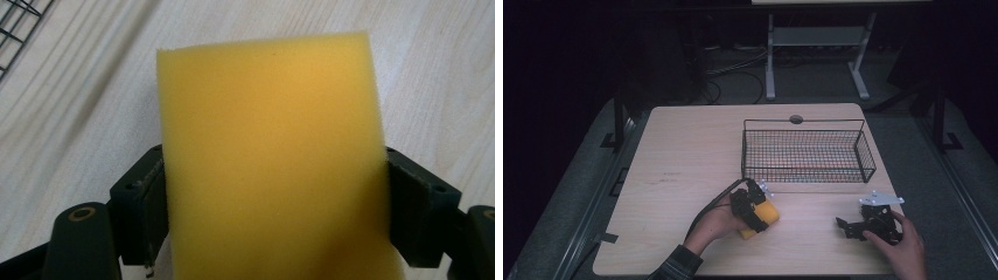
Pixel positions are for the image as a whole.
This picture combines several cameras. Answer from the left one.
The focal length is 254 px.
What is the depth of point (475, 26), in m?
0.123
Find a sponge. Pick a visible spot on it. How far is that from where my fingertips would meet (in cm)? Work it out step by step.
Where the fingertips would meet: pixel (269, 157), depth ~ 11.4 cm
Sponge: pixel (271, 158), depth ~ 7.6 cm
Forward = object depth - fingertip depth = 7.6 - 11.4 = -3.8 cm
Right of the fingertips ~ -0.2 cm
Down from the fingertips ~ -0.2 cm
Distance = sqrt(forward**2 + right**2 + down**2) = sqrt((-3.8)**2 + (-0.2)**2 + (-0.2)**2) = 3.8 cm
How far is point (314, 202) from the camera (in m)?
0.076
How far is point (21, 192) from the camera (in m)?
0.102
